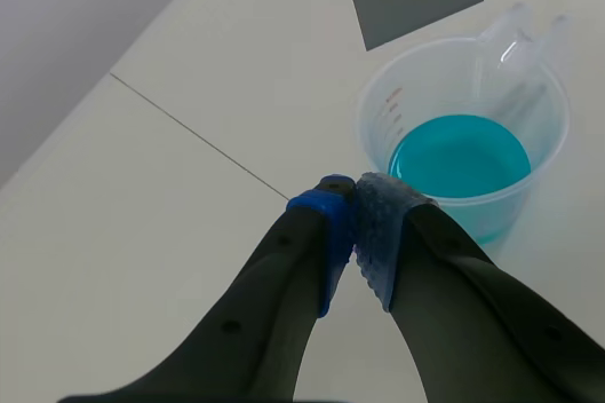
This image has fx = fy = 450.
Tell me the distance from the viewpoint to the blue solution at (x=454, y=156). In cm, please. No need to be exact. 27 cm from the camera.
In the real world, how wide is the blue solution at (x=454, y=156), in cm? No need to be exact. Probably around 8 cm.
